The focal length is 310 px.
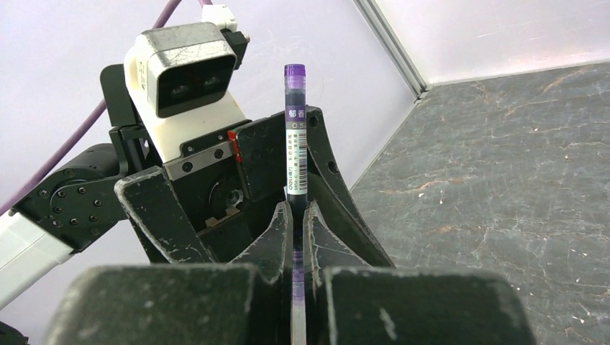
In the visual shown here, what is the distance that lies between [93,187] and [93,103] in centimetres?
39.8

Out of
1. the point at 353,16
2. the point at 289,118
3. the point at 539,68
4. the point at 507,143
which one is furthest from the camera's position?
the point at 353,16

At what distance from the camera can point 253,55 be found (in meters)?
0.658

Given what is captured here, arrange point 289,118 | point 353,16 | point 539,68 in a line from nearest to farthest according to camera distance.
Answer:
point 289,118
point 539,68
point 353,16

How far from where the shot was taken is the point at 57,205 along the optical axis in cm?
22.4

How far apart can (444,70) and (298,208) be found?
0.771 meters

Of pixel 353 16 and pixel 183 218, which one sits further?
pixel 353 16

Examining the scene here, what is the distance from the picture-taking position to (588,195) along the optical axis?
37.7 cm

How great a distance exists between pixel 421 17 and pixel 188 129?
696mm

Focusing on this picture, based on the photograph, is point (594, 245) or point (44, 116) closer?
point (594, 245)

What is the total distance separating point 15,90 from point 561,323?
784mm

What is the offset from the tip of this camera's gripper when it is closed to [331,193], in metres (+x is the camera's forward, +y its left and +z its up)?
(0.047, -0.019, 0.004)

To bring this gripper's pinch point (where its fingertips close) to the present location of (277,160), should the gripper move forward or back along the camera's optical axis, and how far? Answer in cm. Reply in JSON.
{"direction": "forward", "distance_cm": 5.4}

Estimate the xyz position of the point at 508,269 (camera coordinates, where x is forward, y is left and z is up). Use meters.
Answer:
(0.382, -0.254, -0.119)

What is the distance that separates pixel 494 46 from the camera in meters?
0.631

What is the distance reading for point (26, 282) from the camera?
0.245m

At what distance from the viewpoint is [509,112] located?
0.557 m

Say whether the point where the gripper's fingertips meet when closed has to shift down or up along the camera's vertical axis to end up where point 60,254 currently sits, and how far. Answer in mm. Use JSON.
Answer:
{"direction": "down", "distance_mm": 46}

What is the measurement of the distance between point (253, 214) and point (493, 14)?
2.096ft

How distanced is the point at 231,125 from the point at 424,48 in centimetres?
71.8

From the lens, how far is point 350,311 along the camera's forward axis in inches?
1.25

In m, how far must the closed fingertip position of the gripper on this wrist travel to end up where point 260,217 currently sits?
0.063

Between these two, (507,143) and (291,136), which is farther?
(507,143)

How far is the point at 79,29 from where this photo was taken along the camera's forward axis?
1.676ft

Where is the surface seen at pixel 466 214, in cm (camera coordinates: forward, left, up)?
(47.4, -25.0, -6.3)

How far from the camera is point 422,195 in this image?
0.561 m

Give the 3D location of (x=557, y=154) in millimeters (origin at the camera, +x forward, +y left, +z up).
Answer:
(441, -364, 27)
